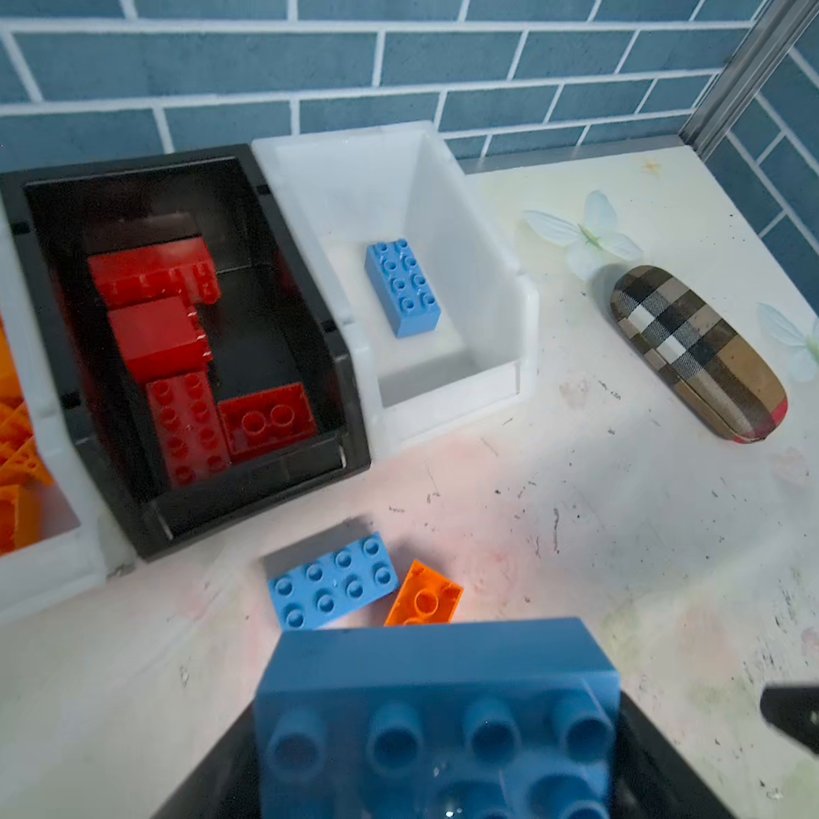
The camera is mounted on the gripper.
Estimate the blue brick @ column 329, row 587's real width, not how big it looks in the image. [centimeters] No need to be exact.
Best guess: 3 cm.

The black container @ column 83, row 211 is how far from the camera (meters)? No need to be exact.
Approximately 0.24 m.

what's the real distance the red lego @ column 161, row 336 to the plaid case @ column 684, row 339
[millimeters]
Straight line: 357 mm.

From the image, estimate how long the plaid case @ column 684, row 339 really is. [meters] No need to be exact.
Maybe 0.16 m.

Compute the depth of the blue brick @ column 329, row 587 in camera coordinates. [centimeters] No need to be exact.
It's 24 cm away.

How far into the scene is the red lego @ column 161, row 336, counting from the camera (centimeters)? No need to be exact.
Looks like 25 cm.

